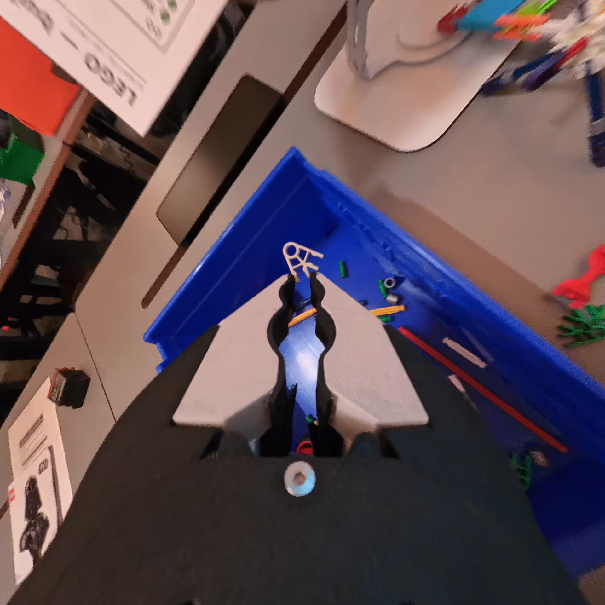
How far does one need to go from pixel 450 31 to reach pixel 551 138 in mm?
133

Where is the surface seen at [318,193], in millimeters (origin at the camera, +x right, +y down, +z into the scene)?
(14, -95, 221)

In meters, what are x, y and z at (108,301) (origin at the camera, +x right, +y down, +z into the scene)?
(-0.349, -0.001, 0.457)

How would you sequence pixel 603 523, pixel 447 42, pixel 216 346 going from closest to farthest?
pixel 216 346 → pixel 603 523 → pixel 447 42

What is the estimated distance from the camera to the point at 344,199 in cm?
17.1

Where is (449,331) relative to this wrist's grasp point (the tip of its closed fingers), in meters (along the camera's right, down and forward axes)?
(0.123, 0.039, 0.060)

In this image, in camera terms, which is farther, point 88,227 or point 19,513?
point 88,227

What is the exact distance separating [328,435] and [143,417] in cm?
20.3

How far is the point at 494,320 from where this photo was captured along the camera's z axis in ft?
0.413

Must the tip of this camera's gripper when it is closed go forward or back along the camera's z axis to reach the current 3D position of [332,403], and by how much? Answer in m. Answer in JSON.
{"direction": "back", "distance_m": 0.083}

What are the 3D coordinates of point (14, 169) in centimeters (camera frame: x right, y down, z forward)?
(-132.7, -61.1, 117.1)

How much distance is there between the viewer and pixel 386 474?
0.163ft

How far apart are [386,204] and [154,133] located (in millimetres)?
1380

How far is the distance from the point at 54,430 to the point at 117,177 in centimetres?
170.0

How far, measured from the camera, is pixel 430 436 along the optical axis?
0.197 feet

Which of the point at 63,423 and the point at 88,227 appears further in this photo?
the point at 88,227

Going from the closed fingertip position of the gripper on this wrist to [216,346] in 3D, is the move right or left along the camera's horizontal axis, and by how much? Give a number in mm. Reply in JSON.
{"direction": "left", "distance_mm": 29}

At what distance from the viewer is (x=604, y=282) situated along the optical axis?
17.7 cm

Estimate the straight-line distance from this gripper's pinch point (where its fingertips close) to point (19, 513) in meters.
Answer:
0.795

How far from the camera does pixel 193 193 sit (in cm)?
38.9

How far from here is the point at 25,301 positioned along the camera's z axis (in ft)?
6.446

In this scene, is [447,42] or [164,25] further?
[447,42]

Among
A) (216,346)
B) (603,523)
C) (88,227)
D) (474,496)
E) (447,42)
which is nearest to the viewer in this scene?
(474,496)

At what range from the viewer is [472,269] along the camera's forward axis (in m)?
0.213

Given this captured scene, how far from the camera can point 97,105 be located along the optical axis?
1416 millimetres

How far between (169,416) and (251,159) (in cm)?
35.8

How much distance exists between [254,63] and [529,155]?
0.372 m
